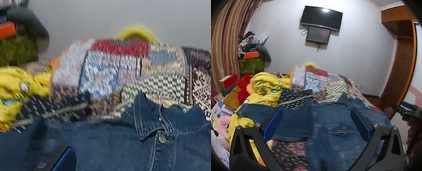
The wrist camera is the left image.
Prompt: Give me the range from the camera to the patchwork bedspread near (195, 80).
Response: The camera is 61.2 cm from the patchwork bedspread near (195, 80).

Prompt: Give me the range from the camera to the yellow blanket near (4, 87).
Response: The camera is 62.0 cm from the yellow blanket near (4, 87).

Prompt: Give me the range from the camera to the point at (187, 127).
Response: The camera is 38.9 cm from the point at (187, 127).

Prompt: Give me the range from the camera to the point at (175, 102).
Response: The camera is 52.4 cm from the point at (175, 102).

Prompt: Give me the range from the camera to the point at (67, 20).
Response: The camera is 168.6 cm from the point at (67, 20).

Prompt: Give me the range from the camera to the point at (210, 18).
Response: The camera is 127.0 cm from the point at (210, 18).

